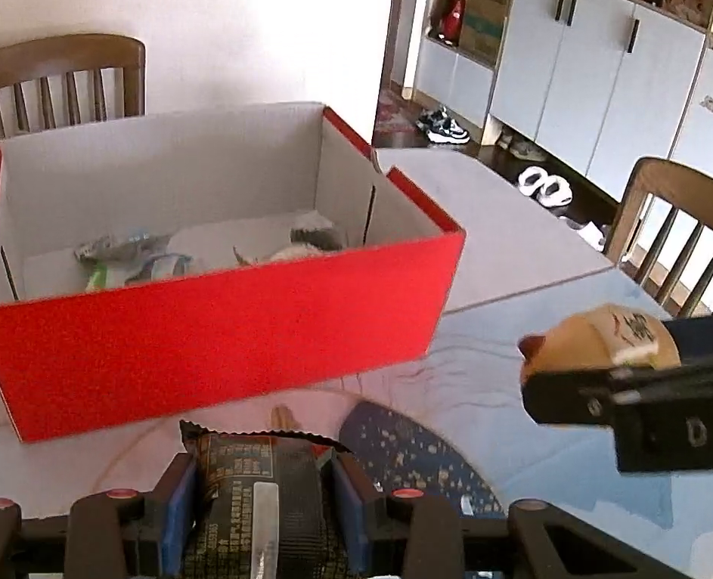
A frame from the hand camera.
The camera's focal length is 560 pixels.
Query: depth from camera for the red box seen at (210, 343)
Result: That's 295 millimetres.
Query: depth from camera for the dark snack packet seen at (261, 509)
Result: That's 119 millimetres.
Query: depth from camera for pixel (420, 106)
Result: That's 3080 millimetres.
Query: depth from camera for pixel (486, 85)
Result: That's 2654 millimetres.
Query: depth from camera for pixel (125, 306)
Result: That's 253 millimetres.
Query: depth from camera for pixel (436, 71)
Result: That's 2937 millimetres.
